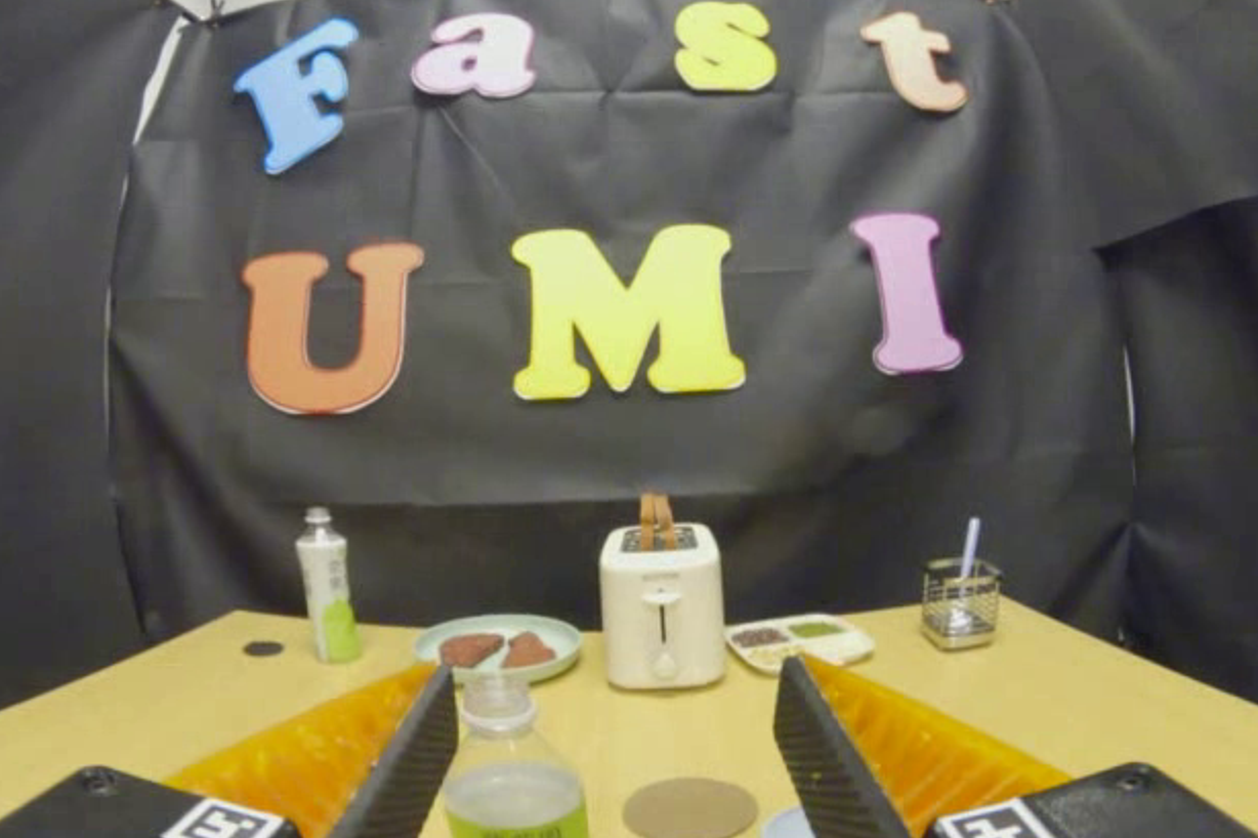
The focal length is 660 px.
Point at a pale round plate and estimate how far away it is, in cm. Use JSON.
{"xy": [502, 625], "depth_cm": 77.8}
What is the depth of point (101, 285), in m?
0.825
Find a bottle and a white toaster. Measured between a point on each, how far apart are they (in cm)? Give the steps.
Bottle: at (513, 810), depth ≈ 19.5 cm
White toaster: at (658, 578), depth ≈ 58.1 cm
Offset in the image plane ≈ 7.2 cm
Depth offset = 58.1 − 19.5 = 38.6 cm
Total distance = √(offset in the image plane² + depth offset²) = √(7.2² + 38.6²) = 39.3 cm
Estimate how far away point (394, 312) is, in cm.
93.3
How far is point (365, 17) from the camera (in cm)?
99.8
